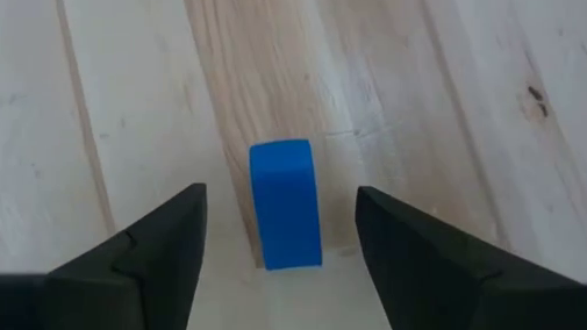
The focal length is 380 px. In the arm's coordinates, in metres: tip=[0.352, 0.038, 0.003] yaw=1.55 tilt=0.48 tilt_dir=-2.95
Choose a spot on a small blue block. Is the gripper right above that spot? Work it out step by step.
Small blue block: pixel (284, 203)
Going straight down, the gripper lands at: (284, 198)
Error right in the image ≈ 0.000 m
Error up in the image ≈ -0.001 m
Image right, in the arm's axes = (cos(yaw), sin(yaw)) = (cos(1.55), sin(1.55)) = (0.021, 1.000)
Image up, in the arm's axes = (-sin(yaw), cos(yaw)) = (-1.000, 0.021)
Move = error right · image right + error up · image up = 0.000 · (0.021, 1.000) + (-0.001) · (-1.000, 0.021) = (0.001, 0.000) m
New position = tip + move = (0.352, 0.038) + (0.001, 0.000) = (0.353, 0.038) m
Distance to move = √(0.001² + 0.000²) = 0.001 m
Lined up (within 0.02 m)? 0.001 < 0.02, so yes
